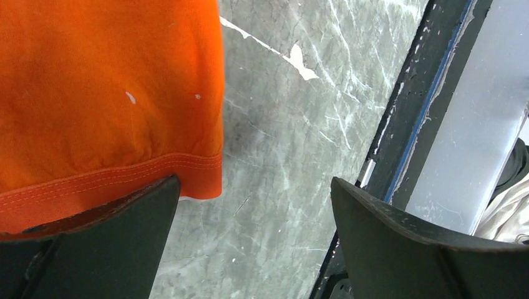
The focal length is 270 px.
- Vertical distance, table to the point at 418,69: 0.0 cm
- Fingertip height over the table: 3.2 cm
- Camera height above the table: 14.6 cm
